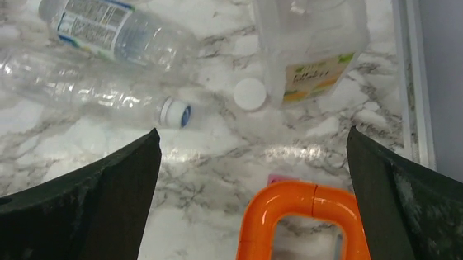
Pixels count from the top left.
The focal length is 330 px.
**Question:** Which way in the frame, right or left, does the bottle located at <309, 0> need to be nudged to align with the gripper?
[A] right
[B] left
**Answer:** B

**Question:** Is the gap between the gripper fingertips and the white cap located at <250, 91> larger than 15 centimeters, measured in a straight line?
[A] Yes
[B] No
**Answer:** A

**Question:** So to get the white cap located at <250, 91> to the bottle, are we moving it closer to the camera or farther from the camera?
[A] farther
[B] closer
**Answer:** B

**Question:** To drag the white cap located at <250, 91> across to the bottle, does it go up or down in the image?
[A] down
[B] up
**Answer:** B

